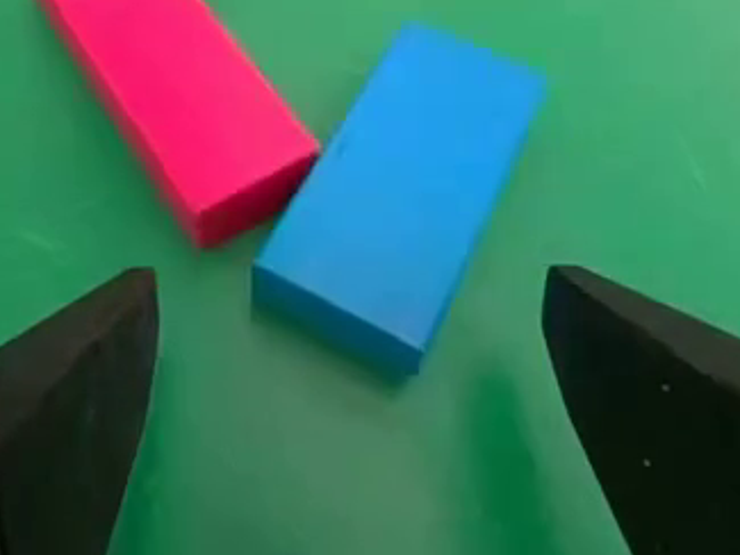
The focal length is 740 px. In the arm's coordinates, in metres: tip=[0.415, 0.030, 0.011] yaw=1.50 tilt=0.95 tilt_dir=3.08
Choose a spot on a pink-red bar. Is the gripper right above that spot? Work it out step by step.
Pink-red bar: at (165, 64)
Going straight down, the gripper lands at: (347, 302)
Error right in the image ≈ -0.031 m
Error up in the image ≈ 0.046 m
Image right, in the arm's axes = (cos(yaw), sin(yaw)) = (cos(1.50), sin(1.50)) = (0.071, 0.997)
Image up, in the arm's axes = (-sin(yaw), cos(yaw)) = (-0.997, 0.071)
Move = error right × image right + error up × image up = -0.031 × (0.071, 0.997) + 0.046 × (-0.997, 0.071) = (-0.048, -0.028) m
New position = tip + move = (0.415, 0.030) + (-0.048, -0.028) = (0.367, 0.002) m
Length of the move = √((-0.048)² + (-0.028)²) = 0.056 m
Lined up (within 0.02 m)? 0.056 ≥ 0.02, so no
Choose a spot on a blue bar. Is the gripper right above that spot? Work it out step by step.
Blue bar: at (404, 194)
Going straight down, the gripper lands at: (347, 302)
Error right in the image ≈ 0.011 m
Error up in the image ≈ 0.019 m
Image right, in the arm's axes = (cos(yaw), sin(yaw)) = (cos(1.50), sin(1.50)) = (0.071, 0.997)
Image up, in the arm's axes = (-sin(yaw), cos(yaw)) = (-0.997, 0.071)
Move = error right × image right + error up × image up = 0.011 × (0.071, 0.997) + 0.019 × (-0.997, 0.071) = (-0.018, 0.012) m
New position = tip + move = (0.415, 0.030) + (-0.018, 0.012) = (0.397, 0.042) m
Length of the move = √((-0.018)² + 0.012²) = 0.022 m
Lined up (within 0.02 m)? 0.022 ≥ 0.02, so no
